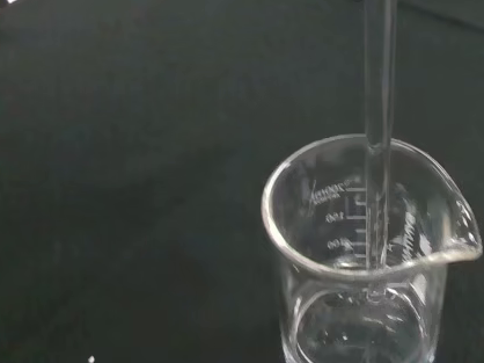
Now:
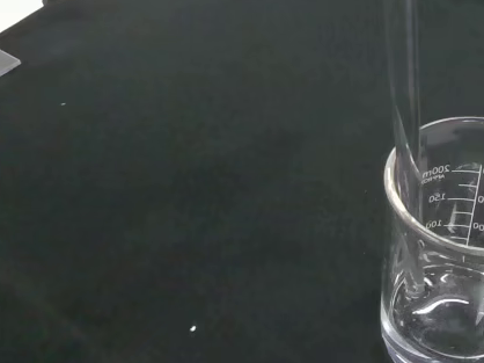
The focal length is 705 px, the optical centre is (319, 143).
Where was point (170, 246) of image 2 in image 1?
[76, 273]
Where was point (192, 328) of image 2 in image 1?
[91, 358]
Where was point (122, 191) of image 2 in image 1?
[31, 217]
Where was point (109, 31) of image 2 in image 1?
[32, 52]
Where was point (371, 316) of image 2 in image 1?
[277, 338]
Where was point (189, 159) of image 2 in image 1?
[103, 181]
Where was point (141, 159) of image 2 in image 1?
[54, 183]
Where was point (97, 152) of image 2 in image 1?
[9, 177]
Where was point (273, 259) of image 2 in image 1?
[182, 282]
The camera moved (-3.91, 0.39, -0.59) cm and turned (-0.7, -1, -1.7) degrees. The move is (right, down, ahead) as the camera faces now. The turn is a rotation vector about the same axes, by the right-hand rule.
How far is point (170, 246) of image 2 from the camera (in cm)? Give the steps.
Match in image 1: (76, 273)
Lens distortion: small
Corrected for the turn = (76, 273) rotated by (0.7, 1, 1.7) degrees = (87, 256)
Shift in x = 87 − 170 = -83 px
Pixels from centre = 87 − 319 = -232 px
Depth = (focal length × move right − pixels from centre × move ahead) ÷ shift = (705 × (-3.91) − (-232) × (-0.59)) ÷ (-83) = (-2756.55 − 136.88) ÷ (-83) = -2893.43 ÷ (-83) = 34.9 cm
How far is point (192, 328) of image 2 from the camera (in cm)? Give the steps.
Match in image 1: (91, 358)
Lens distortion: small
Corrected for the turn = (91, 358) rotated by (0.7, 1, 1.7) degrees = (99, 341)
Shift in x = 99 − 192 = -93 px
Pixels from centre = 99 − 319 = -220 px
Depth = (focal length × move right − pixels from centre × move ahead) ÷ shift = (705 × (-3.91) − (-220) × (-0.59)) ÷ (-93) = (-2756.55 − 129.8) ÷ (-93) = -2886.35 ÷ (-93) = 31.0 cm
